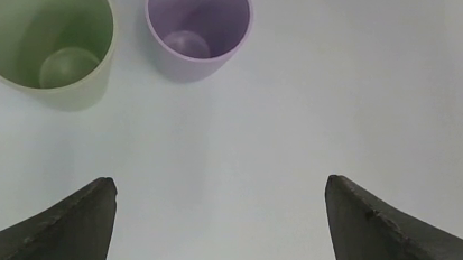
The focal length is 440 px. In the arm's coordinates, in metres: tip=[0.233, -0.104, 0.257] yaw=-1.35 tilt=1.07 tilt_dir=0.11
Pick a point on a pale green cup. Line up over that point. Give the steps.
Pale green cup: pixel (43, 31)
Where the gripper would land: (167, 203)
Gap right in the image: about -0.105 m
Gap up in the image: about 0.133 m
Image right, in the arm's axes = (cos(yaw), sin(yaw)) = (cos(-1.35), sin(-1.35)) = (0.219, -0.976)
Image up, in the arm's axes = (-sin(yaw), cos(yaw)) = (0.976, 0.219)
Move = gap right * image right + gap up * image up = -0.105 * (0.219, -0.976) + 0.133 * (0.976, 0.219) = (0.107, 0.132) m
New position = tip + move = (0.233, -0.104) + (0.107, 0.132) = (0.340, 0.028) m
Distance to move = sqrt(0.107^2 + 0.132^2) = 0.170 m
Lined up before the move (within 0.02 m)? 0.170 >= 0.02, so no
